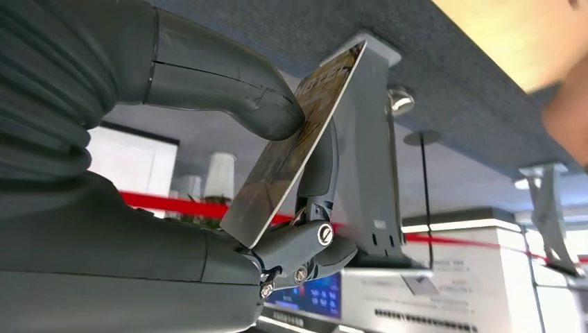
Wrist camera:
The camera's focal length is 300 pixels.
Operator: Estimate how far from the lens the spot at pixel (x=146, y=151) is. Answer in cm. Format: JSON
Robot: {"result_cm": 251}
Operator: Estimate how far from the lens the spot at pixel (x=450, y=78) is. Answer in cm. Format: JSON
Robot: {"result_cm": 166}
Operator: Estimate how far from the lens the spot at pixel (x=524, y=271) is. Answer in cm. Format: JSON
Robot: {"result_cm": 449}
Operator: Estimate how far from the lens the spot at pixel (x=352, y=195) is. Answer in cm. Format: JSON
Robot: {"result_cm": 121}
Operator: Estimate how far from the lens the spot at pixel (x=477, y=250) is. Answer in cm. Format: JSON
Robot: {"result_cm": 450}
